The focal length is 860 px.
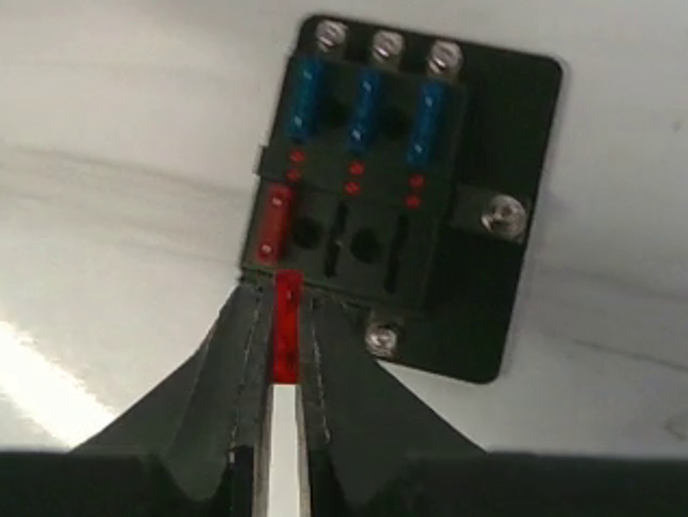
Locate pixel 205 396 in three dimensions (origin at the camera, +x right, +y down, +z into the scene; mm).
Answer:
(-15, 15, 94)

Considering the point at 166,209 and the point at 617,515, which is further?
the point at 166,209

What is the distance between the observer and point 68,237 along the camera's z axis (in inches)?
9.20

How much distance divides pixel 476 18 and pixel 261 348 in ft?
0.465

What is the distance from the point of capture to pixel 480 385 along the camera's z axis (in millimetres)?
221

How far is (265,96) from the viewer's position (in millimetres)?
229

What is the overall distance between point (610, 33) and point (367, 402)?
16.0 centimetres

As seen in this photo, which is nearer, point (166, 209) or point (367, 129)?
point (367, 129)

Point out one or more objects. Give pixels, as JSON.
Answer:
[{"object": "red fuse", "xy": [287, 305]}]

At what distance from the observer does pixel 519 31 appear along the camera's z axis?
22.2 cm

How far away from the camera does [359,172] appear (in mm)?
205

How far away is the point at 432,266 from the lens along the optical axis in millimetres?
207

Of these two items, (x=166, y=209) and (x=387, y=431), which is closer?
(x=387, y=431)

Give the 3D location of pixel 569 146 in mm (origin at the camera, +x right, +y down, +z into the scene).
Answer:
(58, -29, 220)

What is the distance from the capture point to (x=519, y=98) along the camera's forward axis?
21.8 cm

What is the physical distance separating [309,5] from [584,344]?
0.375 ft

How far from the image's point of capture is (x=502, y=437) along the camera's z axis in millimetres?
220

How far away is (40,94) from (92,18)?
0.026m
